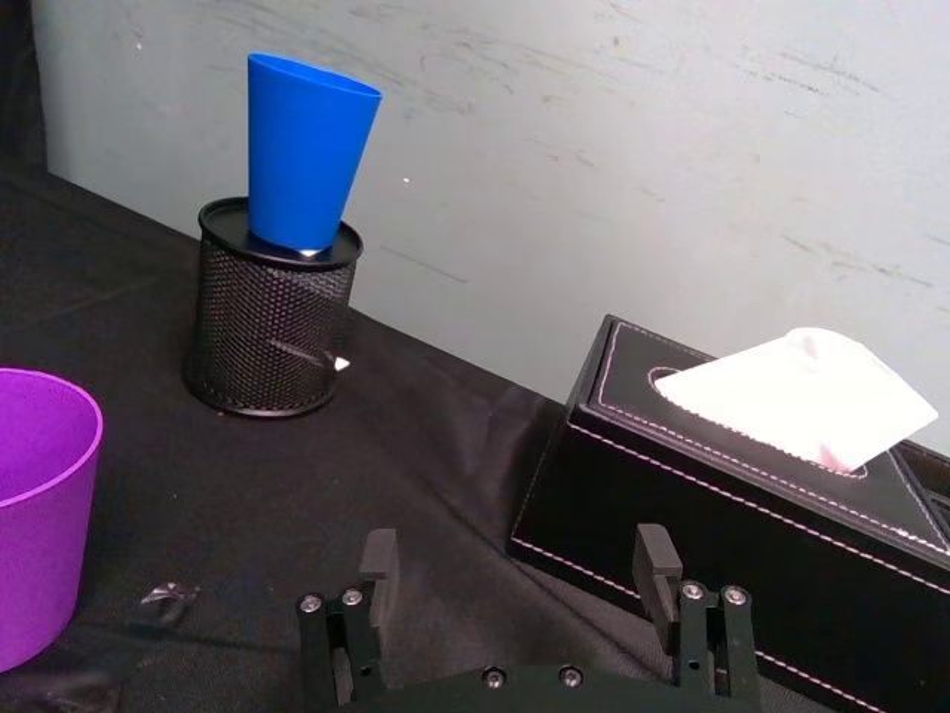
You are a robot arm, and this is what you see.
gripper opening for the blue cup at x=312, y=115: 5 cm
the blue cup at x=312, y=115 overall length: 9 cm
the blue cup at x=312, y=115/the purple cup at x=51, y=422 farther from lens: the blue cup
